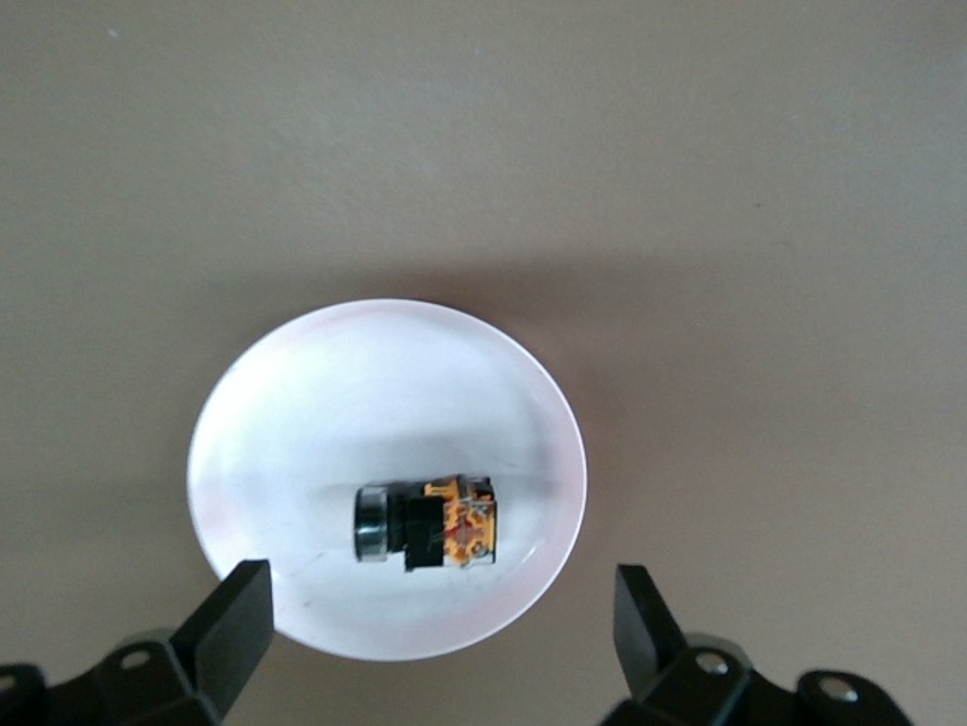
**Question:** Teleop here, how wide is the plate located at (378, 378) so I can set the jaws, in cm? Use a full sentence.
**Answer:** The real width of the plate located at (378, 378) is roughly 18.4 centimetres.

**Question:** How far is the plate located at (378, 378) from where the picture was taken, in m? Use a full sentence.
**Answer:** The plate located at (378, 378) lies at roughly 0.275 metres from the camera.

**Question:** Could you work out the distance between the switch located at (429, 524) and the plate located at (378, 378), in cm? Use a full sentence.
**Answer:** The real-world distance between the switch located at (429, 524) and the plate located at (378, 378) is approximately 7.1 centimetres.

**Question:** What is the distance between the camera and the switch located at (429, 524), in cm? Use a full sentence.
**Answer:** In this image, the depth of the switch located at (429, 524) is roughly 26.6 centimetres.

